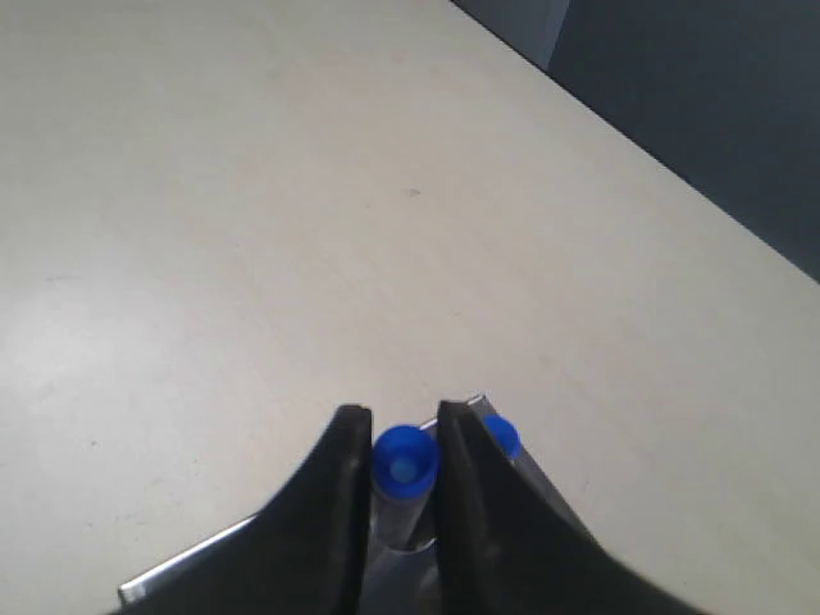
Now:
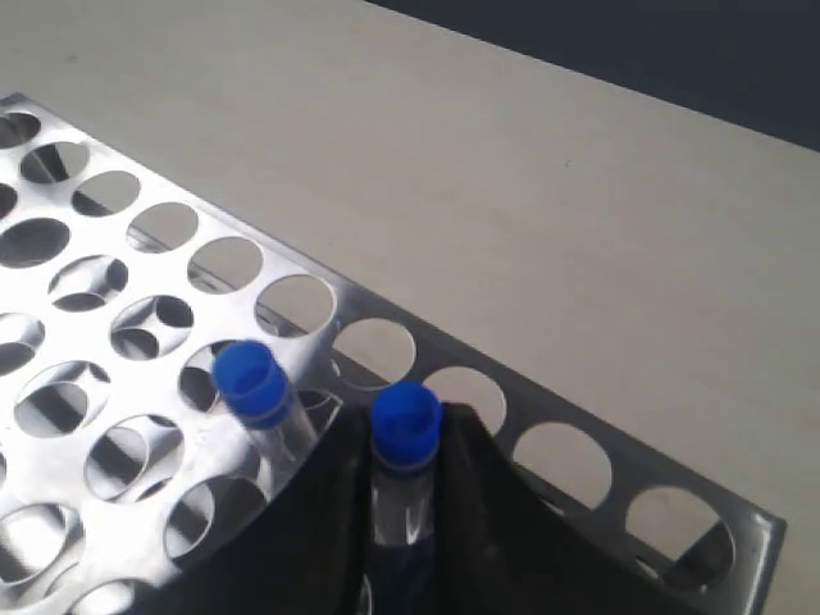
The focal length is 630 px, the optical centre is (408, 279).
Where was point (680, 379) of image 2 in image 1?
out of view
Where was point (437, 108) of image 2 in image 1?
[815, 411]
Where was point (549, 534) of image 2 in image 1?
on the gripper
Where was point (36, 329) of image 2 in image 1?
out of view
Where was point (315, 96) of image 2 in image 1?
[671, 340]
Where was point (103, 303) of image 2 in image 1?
out of view
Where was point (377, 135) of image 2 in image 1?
[743, 428]
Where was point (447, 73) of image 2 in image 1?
out of view
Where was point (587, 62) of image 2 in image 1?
out of view
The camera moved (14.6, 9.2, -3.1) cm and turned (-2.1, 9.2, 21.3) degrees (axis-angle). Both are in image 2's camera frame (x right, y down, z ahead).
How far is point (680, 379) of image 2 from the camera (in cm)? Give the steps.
Same point in image 1: out of view, so can't triangulate
Depth by eye ~ 26.0 cm
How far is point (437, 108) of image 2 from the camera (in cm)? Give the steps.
Same point in image 1: (815, 411)
Lens distortion: small
Without the rotation = (815, 411) rotated by (2.1, -9.2, -21.3) degrees = (699, 252)
Disparity in x = 699 - 437 = 262 px
Pixels from centre = 699 - 408 = 291 px
Depth = (focal length * move right - pixels from centre * move ahead) / disparity = (630 * 14.6 - 291 * (-3.1)) / 262 = (9198 - (-902.1)) / 262 = 10100.1 / 262 = 38.6 cm
